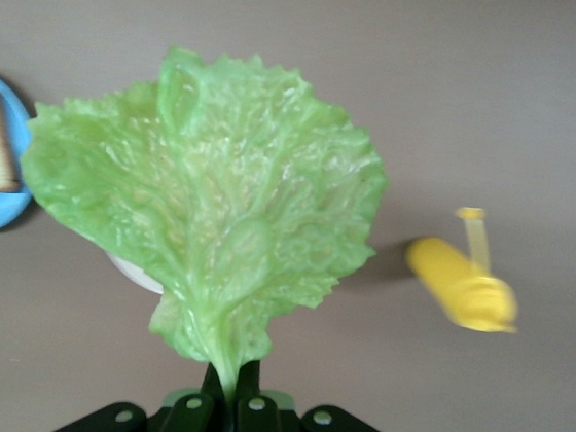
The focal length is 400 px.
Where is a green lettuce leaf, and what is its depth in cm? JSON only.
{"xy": [235, 184], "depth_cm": 11.1}
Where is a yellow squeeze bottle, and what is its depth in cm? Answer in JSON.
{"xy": [477, 300], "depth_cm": 31.1}
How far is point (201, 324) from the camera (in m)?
0.120
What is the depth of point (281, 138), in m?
0.110
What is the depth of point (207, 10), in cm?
42.0
